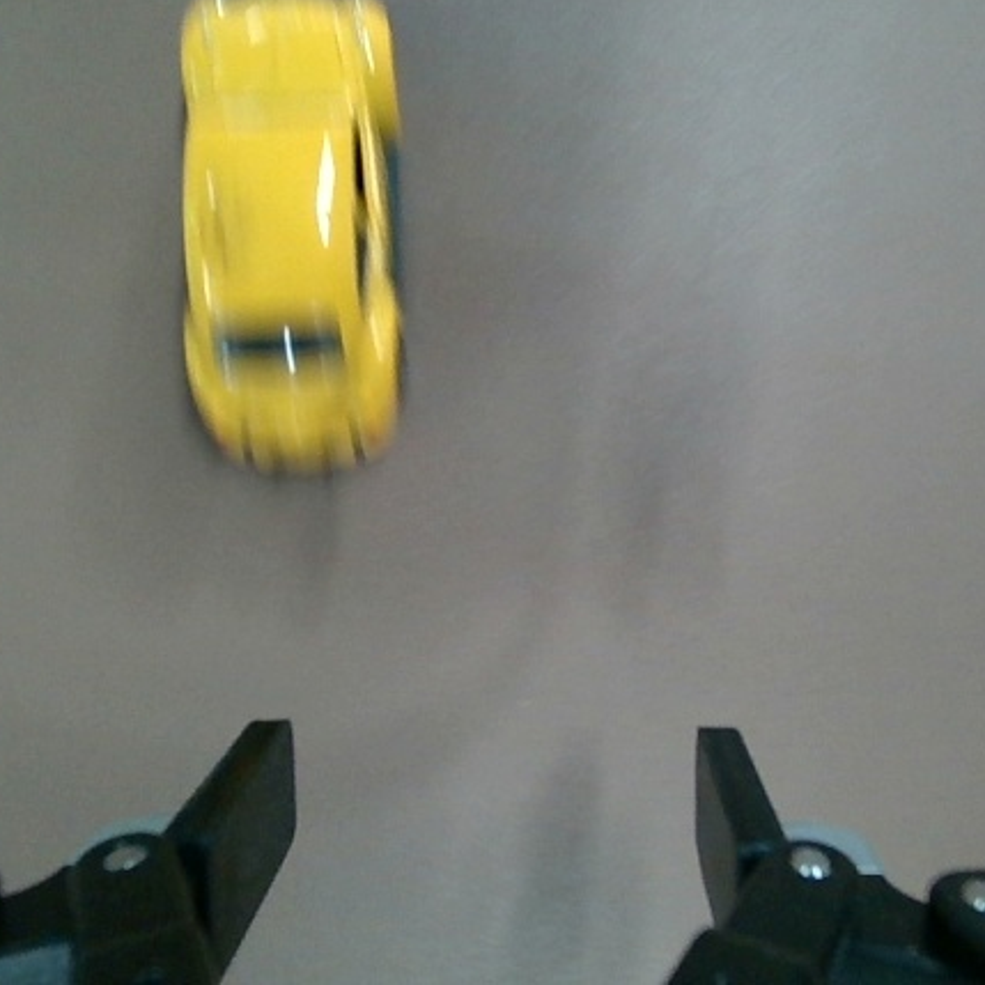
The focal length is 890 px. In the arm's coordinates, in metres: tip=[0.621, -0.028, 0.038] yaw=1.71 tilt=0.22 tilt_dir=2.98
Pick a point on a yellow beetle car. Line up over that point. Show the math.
Yellow beetle car: at (285, 65)
Spot straight below the gripper: (498, 708)
Offset right in the image ≈ -0.043 m
Offset up in the image ≈ 0.139 m
Image right, in the arm's axes = (cos(yaw), sin(yaw)) = (cos(1.71), sin(1.71)) = (-0.139, 0.990)
Image up, in the arm's axes = (-sin(yaw), cos(yaw)) = (-0.990, -0.139)
Move = offset right · image right + offset up · image up = -0.043 · (-0.139, 0.990) + 0.139 · (-0.990, -0.139) = (-0.132, -0.062) m
New position = tip + move = (0.621, -0.028) + (-0.132, -0.062) = (0.489, -0.090) m
Distance to move = √((-0.132)² + (-0.062)²) = 0.146 m
Lined up already (within 0.02 m)? 0.146 ≥ 0.02, so no
